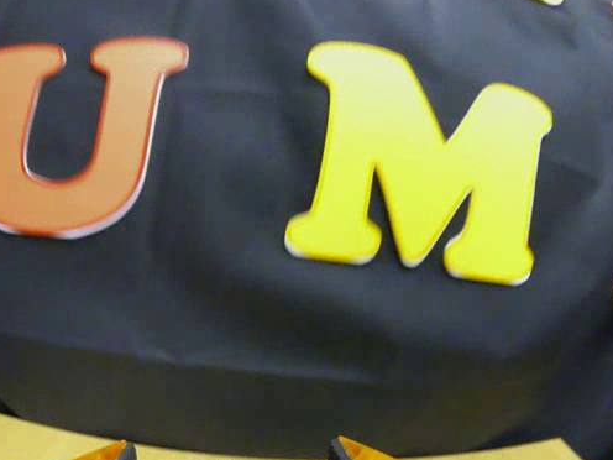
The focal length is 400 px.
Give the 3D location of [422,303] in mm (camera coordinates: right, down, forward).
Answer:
(140, 95, 452)

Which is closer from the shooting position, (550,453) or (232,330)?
(232,330)

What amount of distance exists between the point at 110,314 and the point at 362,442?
39.7cm

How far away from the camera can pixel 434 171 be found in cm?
44.4

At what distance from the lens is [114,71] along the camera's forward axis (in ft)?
1.272

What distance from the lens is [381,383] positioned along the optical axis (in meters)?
0.459

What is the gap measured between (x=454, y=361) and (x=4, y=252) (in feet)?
1.937

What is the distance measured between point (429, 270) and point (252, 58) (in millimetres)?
342

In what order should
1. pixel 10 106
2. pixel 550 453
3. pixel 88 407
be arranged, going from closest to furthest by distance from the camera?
pixel 10 106, pixel 88 407, pixel 550 453

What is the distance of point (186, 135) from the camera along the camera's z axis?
40.6 centimetres

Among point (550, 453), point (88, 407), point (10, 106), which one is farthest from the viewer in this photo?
point (550, 453)

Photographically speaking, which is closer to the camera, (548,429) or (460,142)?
(460,142)

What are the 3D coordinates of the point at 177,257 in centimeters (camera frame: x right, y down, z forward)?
(-14.0, 3.3, 41.2)

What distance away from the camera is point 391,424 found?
479 mm

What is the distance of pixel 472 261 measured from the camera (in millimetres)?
458

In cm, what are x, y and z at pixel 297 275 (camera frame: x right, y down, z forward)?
(-1.0, 5.6, 43.2)

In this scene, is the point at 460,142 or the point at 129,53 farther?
the point at 460,142

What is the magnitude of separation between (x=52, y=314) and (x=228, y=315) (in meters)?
0.216

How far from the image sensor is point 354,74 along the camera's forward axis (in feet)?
1.405

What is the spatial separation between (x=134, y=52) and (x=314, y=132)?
0.776ft

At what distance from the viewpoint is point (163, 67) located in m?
0.398

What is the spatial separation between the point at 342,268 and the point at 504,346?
27.2cm

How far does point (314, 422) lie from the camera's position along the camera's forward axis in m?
0.460
